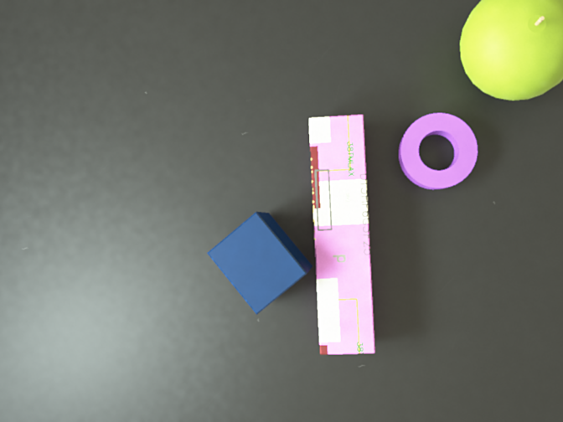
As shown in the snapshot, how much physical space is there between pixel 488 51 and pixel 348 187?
138 mm

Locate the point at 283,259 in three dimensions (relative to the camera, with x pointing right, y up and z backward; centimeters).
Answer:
(0.2, -3.6, -38.7)

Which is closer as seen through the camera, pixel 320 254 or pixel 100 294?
pixel 320 254

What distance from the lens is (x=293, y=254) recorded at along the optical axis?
39.7 centimetres

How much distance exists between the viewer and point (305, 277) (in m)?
0.448

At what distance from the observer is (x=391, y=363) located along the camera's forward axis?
43.7 cm

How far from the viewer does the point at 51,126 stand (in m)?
0.478

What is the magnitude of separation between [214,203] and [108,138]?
0.110 m

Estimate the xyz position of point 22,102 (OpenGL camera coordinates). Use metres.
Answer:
(-0.229, 0.096, -0.482)

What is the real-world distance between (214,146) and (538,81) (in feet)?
0.846

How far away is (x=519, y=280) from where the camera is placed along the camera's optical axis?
0.426 m

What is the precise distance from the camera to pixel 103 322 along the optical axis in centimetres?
46.9

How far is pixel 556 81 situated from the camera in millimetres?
376

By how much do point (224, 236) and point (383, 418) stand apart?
201 mm

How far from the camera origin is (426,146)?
0.437 meters

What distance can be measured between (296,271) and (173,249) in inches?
5.10

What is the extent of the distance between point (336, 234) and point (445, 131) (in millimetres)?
120

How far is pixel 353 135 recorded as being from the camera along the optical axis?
406 mm

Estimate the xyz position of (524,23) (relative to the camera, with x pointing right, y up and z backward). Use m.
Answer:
(0.165, 0.128, -0.355)
